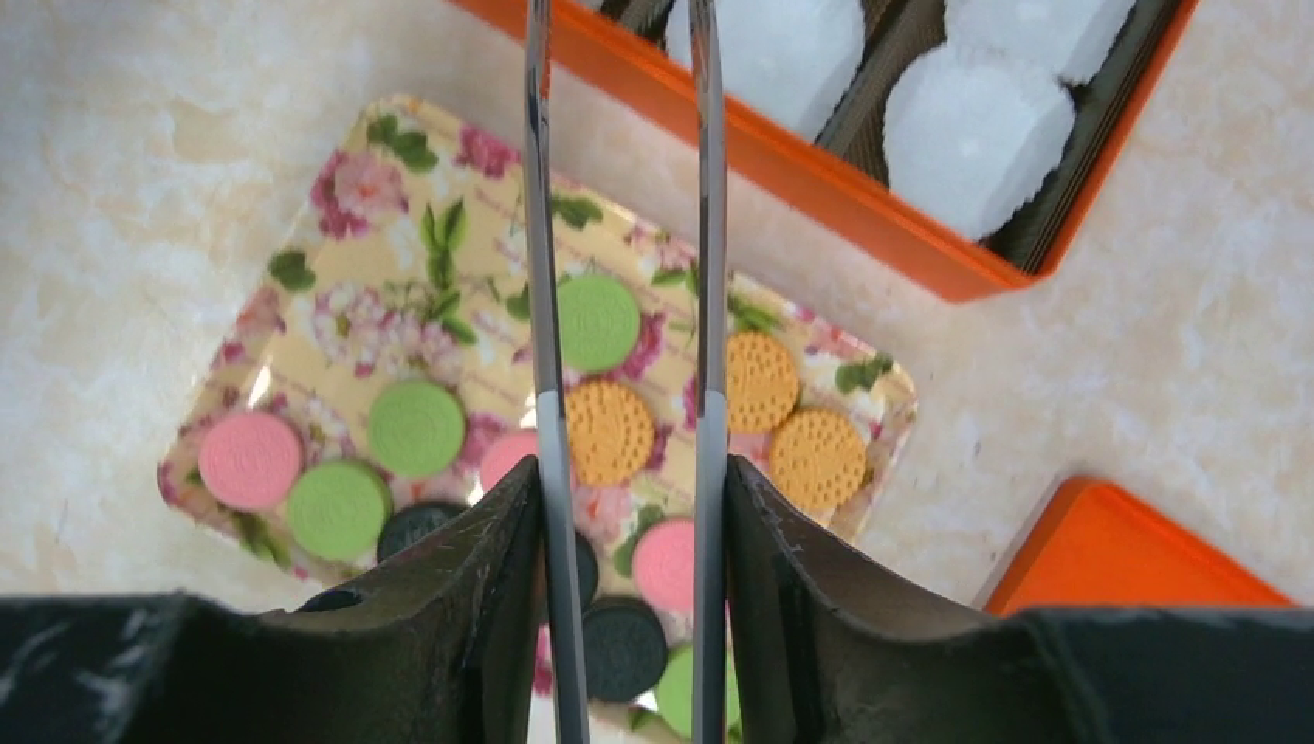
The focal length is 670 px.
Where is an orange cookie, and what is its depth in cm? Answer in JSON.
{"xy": [608, 433], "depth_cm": 30.6}
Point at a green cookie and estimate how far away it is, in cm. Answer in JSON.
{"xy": [597, 321], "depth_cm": 31.1}
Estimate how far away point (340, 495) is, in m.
0.30
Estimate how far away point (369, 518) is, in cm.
30.0
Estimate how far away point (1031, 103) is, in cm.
33.5
